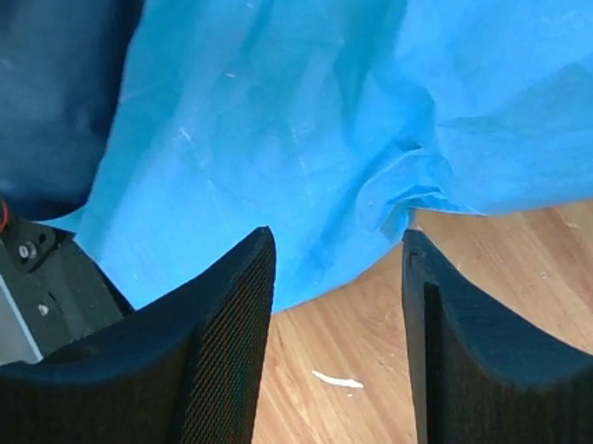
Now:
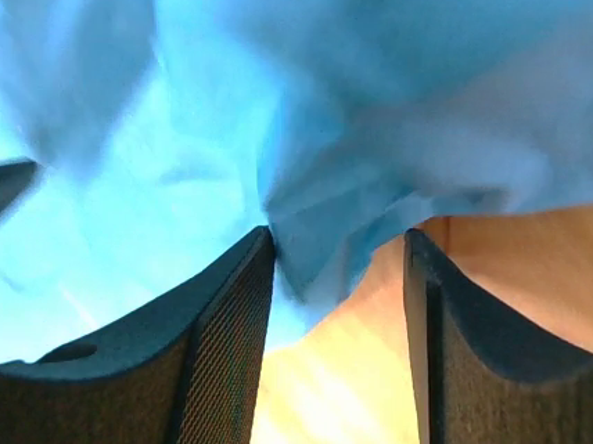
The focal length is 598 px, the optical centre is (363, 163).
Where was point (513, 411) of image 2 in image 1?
on the gripper
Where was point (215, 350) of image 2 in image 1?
on the gripper
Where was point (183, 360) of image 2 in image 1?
on the gripper
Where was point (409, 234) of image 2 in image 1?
on the gripper
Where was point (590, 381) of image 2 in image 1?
on the gripper
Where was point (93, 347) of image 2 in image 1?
on the gripper
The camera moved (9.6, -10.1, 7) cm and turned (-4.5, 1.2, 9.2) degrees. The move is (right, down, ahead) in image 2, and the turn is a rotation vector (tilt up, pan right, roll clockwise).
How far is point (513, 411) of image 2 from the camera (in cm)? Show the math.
In image 1: it moves with the camera, so can't triangulate
Depth by eye ≈ 4.6 cm
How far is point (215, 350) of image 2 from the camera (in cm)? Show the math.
In image 1: it moves with the camera, so can't triangulate
Depth by eye ≈ 8.8 cm
